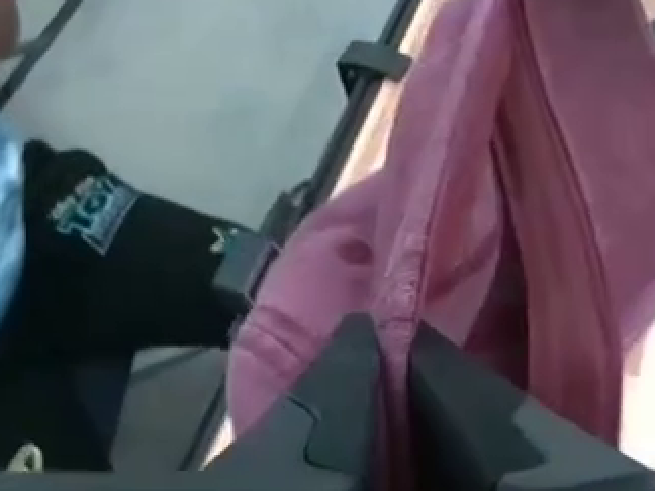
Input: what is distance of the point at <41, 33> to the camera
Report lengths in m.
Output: 2.120 m
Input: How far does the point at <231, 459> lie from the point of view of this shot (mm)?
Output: 61 mm
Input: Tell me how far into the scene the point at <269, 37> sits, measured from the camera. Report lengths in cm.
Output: 183.5 cm
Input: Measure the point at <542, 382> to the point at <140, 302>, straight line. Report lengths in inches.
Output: 27.9 in
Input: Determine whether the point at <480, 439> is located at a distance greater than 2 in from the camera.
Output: yes
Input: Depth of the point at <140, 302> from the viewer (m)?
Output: 0.779 m
